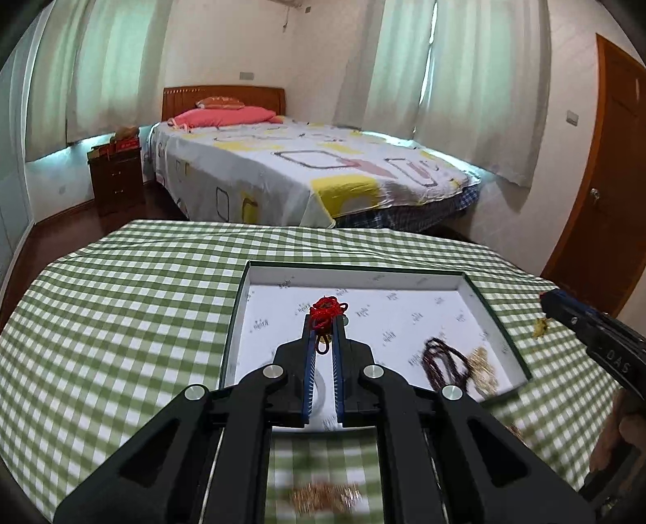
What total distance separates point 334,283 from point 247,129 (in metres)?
1.456

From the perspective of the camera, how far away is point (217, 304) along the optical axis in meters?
0.292

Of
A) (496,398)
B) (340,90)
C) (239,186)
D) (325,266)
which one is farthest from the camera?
(340,90)

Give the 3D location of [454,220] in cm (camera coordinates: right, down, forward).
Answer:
(95.4, -30.2, 162.9)

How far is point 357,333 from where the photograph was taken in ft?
0.934

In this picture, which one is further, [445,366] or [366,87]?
[366,87]

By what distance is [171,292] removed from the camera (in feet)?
0.960

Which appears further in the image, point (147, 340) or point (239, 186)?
point (239, 186)

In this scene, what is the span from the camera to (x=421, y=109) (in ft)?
4.867

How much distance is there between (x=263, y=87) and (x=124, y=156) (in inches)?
63.49

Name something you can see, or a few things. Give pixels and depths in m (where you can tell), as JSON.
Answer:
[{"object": "dark beaded bracelet", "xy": [444, 363]}, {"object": "green checked cloth", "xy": [119, 303], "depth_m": 0.254}, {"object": "white-lined tray", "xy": [467, 283], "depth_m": 0.350}, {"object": "white ring", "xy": [322, 389]}, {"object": "gold chain", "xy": [483, 371]}, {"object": "small yellow charm", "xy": [327, 338]}]

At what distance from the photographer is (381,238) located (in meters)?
0.524

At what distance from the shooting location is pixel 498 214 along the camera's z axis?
1389 mm

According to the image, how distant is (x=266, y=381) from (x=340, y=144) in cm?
120.8

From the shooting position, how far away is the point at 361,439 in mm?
179

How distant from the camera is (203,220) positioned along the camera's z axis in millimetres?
968

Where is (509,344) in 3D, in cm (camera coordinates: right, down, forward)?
(24.0, 10.7, 24.6)

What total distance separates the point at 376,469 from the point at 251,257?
33.0 centimetres
